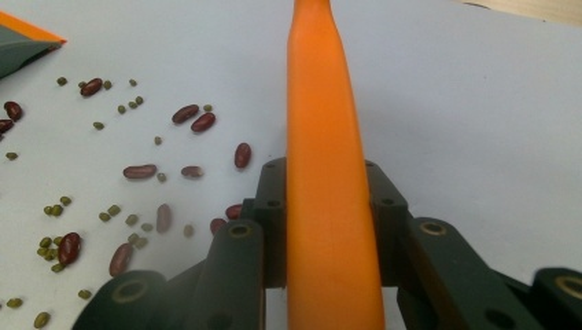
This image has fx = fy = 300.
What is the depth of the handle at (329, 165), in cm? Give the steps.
Real span ≈ 2.1 cm
Edges: (287, 165), (364, 165)
Apparent span = 364 − 287 = 77 px
Depth = focal length × real span ÷ apparent span = 300 × 2.1 ÷ 77 = 8.2 cm
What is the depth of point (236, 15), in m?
0.25
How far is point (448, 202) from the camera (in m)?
0.15
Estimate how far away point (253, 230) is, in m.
0.07
